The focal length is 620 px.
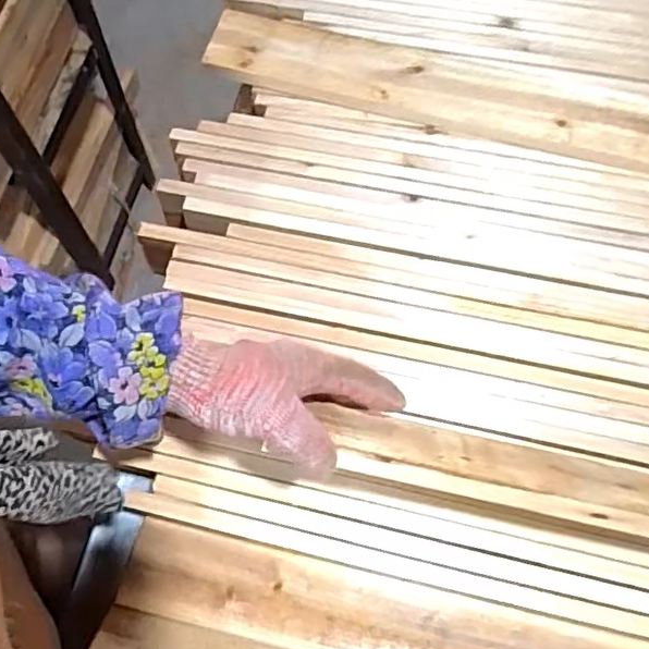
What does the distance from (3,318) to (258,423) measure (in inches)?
6.44

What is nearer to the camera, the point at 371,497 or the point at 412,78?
the point at 371,497

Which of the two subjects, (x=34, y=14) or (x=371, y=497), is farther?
(x=34, y=14)

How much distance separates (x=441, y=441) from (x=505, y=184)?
0.27 meters

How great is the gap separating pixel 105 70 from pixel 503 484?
116.7 centimetres

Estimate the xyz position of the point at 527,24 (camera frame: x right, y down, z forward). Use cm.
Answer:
(20.3, -30.2, 66.8)

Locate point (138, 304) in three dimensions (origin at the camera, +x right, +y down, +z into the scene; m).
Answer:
(-0.119, -0.013, 0.393)

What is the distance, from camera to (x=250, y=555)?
1.703 feet

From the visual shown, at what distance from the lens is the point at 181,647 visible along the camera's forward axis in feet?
1.54

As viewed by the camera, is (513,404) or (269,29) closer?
(513,404)

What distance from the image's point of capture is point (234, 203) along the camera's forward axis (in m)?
0.57

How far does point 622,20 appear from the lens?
0.67 m

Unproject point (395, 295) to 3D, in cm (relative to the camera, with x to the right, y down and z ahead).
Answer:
(6.0, -2.4, 54.8)

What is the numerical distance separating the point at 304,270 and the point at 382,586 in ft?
0.90

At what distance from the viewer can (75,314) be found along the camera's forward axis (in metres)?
0.38

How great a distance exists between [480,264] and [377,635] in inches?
12.67

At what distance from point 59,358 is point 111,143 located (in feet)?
3.70

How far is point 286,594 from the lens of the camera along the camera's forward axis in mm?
506

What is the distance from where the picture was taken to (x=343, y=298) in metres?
0.55

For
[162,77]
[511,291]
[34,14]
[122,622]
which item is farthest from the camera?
[162,77]

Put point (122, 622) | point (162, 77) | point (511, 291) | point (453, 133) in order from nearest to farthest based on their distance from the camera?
point (122, 622)
point (511, 291)
point (453, 133)
point (162, 77)

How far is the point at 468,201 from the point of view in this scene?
0.59 metres

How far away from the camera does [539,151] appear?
607 millimetres
